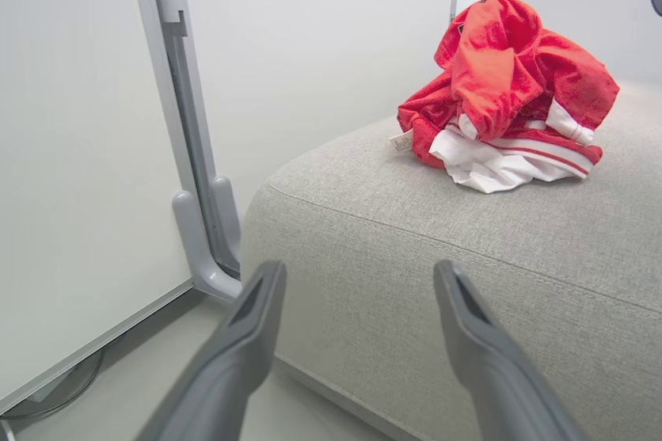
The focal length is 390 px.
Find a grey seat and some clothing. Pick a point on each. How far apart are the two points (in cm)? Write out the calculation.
Grey seat: pixel (578, 249), depth: about 29.1 cm
Clothing: pixel (514, 89), depth: about 33.6 cm
Gap in the image plane: about 14.3 cm
Depth gap = 33.6 - 29.1 = 4.5 cm
Straight-line distance = sqrt(gap in the image plane^2 + depth gap^2) = sqrt(14.3^2 + 4.5^2) = 15.0 cm
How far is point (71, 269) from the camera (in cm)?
50.9
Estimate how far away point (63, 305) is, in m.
0.510
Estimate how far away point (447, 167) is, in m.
0.386
